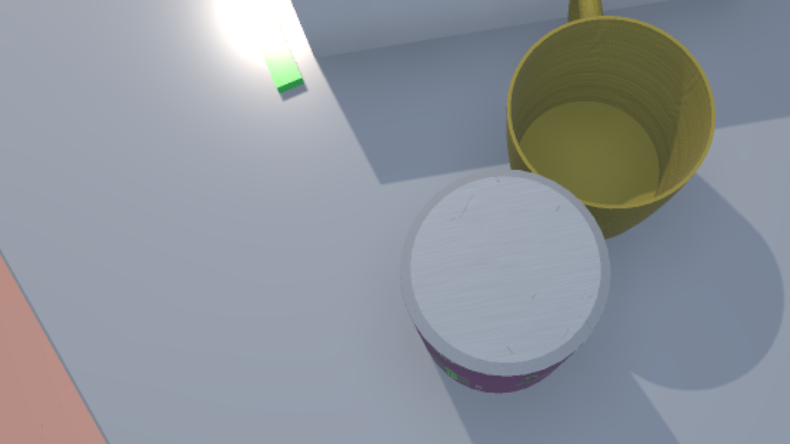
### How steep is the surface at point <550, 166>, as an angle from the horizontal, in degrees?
0

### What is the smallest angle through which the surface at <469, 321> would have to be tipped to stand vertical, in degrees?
90

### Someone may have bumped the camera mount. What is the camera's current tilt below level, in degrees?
74

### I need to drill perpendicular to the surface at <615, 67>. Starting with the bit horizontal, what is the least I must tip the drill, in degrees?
5

